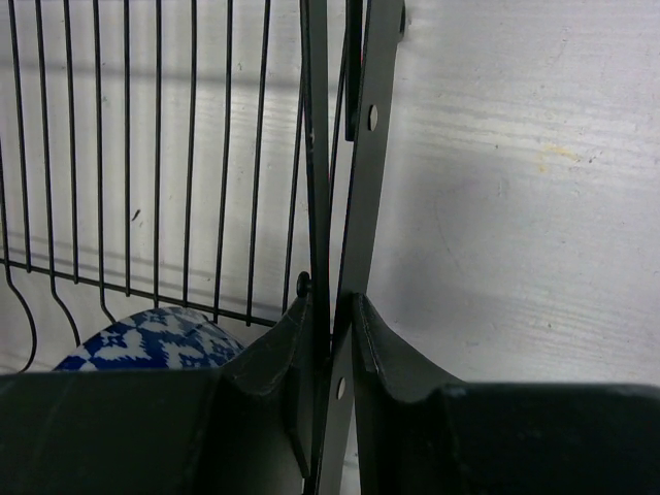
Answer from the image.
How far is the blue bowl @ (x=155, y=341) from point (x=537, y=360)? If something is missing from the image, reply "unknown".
Straight line: 6.1in.

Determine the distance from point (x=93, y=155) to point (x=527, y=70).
About 8.9in.

